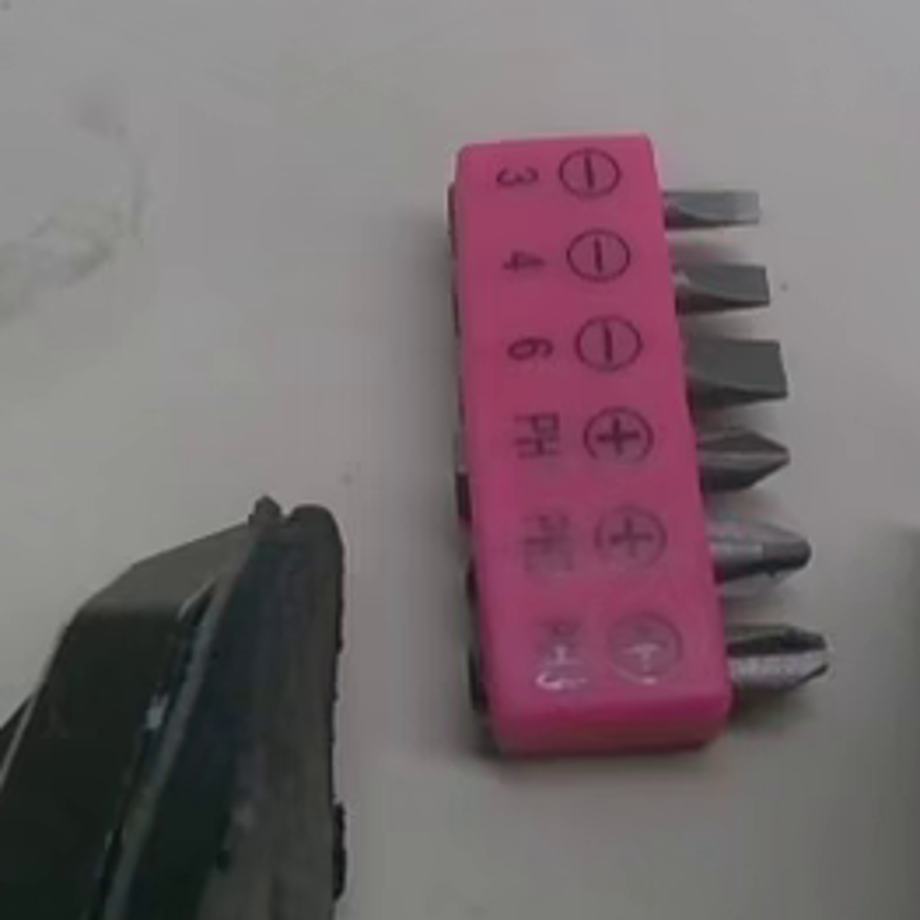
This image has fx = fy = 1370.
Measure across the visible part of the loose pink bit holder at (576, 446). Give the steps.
Real span ~ 2.3 cm
Endpoints: (460, 456), (756, 433)
Span in pixels = sqrt((756 - 460)**2 + (456 - 433)**2) = 297 px
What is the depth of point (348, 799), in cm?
9.5
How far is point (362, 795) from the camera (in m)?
0.095
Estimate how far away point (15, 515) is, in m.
0.107
